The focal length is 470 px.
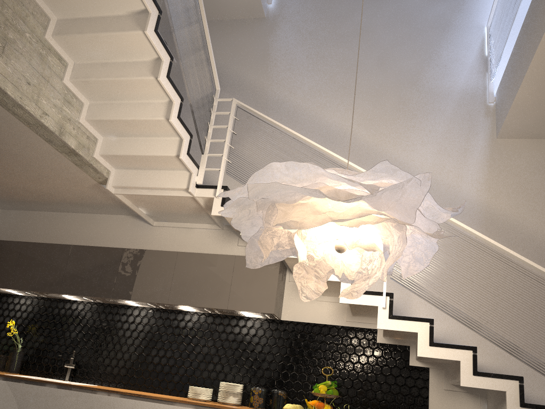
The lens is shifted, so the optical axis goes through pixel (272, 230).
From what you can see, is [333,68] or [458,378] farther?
[333,68]

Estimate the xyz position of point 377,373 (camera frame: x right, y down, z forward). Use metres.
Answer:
(0.94, 1.28, 4.25)

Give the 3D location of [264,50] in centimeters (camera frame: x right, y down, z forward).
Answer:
(-10, -221, 578)

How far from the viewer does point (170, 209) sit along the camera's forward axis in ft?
15.7

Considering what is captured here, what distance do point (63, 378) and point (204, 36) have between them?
3.64 meters

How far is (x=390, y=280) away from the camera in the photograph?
4.52 meters

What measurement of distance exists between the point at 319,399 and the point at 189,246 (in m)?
2.06

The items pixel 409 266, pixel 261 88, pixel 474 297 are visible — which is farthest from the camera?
pixel 261 88

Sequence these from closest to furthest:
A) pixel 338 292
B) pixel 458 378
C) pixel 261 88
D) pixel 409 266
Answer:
pixel 409 266, pixel 458 378, pixel 338 292, pixel 261 88

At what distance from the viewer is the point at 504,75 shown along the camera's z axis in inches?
180

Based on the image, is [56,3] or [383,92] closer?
[56,3]

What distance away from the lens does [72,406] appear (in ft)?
13.5

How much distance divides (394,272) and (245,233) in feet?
5.51

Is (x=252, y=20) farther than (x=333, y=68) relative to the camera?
Yes

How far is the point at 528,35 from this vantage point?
12.5ft

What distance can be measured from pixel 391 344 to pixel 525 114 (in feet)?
8.03

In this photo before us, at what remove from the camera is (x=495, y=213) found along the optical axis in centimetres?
453

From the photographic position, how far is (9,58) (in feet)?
10.4

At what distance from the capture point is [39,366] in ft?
16.2

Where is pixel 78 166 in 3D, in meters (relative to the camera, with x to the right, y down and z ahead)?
(-1.73, -0.57, 4.20)

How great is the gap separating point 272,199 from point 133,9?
7.64 ft

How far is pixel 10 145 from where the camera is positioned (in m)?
3.98

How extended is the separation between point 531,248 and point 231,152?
2.90m
